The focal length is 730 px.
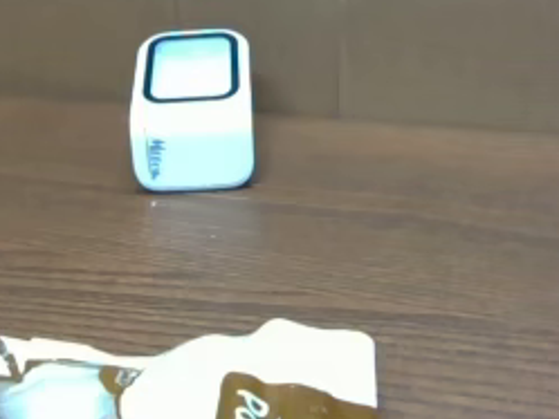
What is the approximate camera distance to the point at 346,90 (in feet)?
2.092

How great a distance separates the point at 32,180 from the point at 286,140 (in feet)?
0.688

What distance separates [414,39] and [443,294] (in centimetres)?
25.6

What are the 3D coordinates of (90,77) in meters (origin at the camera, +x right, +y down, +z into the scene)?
(-0.191, -0.134, 0.716)

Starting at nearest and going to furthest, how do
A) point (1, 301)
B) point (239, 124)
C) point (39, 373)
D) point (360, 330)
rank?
point (39, 373) → point (360, 330) → point (1, 301) → point (239, 124)

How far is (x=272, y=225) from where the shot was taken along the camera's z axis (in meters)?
0.494

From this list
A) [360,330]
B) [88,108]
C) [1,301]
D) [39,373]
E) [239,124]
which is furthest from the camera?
[88,108]

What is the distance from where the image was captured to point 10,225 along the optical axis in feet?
1.654

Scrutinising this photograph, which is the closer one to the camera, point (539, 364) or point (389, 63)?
point (539, 364)

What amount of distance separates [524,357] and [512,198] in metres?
0.163

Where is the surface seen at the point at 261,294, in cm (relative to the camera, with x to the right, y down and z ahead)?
(-1.1, 4.8, 42.7)

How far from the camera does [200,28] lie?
0.650 metres

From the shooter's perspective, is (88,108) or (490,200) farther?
(88,108)

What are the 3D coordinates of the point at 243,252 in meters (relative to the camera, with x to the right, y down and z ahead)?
(-0.024, 0.026, 0.467)

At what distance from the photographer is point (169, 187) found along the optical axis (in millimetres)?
533

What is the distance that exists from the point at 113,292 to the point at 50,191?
15.1 cm

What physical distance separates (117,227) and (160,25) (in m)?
0.247

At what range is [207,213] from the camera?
508mm

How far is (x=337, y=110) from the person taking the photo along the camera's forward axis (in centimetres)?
65.1

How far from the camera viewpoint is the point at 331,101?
0.648m

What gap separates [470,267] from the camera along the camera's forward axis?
1.464ft

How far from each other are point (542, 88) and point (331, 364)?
1.202 feet

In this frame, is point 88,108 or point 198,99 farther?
point 88,108
